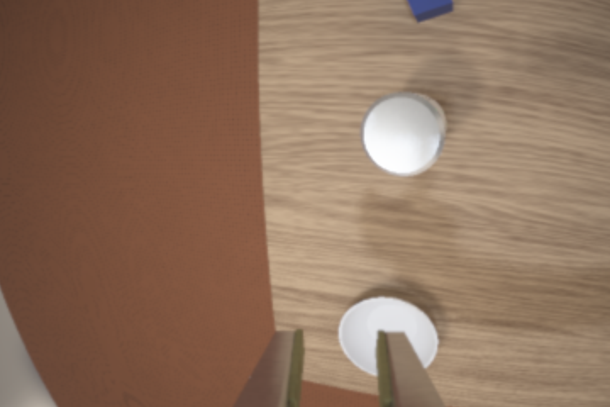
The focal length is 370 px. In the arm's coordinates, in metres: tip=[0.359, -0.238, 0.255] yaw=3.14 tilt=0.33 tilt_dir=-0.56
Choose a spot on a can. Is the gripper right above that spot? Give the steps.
Can: pixel (404, 133)
Going straight down, the gripper lands at: (419, 169)
Gap right in the image ~ -0.004 m
Gap up in the image ~ 0.052 m
Image right, in the arm's axes = (cos(yaw), sin(yaw)) = (cos(3.14), sin(3.14)) = (-1.000, 0.002)
Image up, in the arm's axes = (-sin(yaw), cos(yaw)) = (-0.002, -1.000)
Move = gap right * image right + gap up * image up = -0.004 * (-1.000, 0.002) + 0.052 * (-0.002, -1.000) = (0.004, -0.052) m
Target = tip + move = (0.359, -0.238) + (0.004, -0.052) = (0.363, -0.290) m
Length of the move = sqrt(0.004**2 + (-0.052)**2) = 0.052 m
Lined up (within 0.02 m)? 0.052 >= 0.02, so no
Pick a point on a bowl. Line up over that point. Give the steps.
Bowl: pixel (385, 317)
Going straight down, the gripper lands at: (419, 169)
Gap right in the image ~ -0.027 m
Gap up in the image ~ -0.195 m
Image right, in the arm's axes = (cos(yaw), sin(yaw)) = (cos(3.14), sin(3.14)) = (-1.000, 0.002)
Image up, in the arm's axes = (-sin(yaw), cos(yaw)) = (-0.002, -1.000)
Move = gap right * image right + gap up * image up = -0.027 * (-1.000, 0.002) + (-0.195) * (-0.002, -1.000) = (0.027, 0.195) m
Target = tip + move = (0.359, -0.238) + (0.027, 0.195) = (0.386, -0.043) m
Length of the move = sqrt(0.027**2 + 0.195**2) = 0.197 m
Lined up before the move (within 0.02 m)? 0.197 >= 0.02, so no
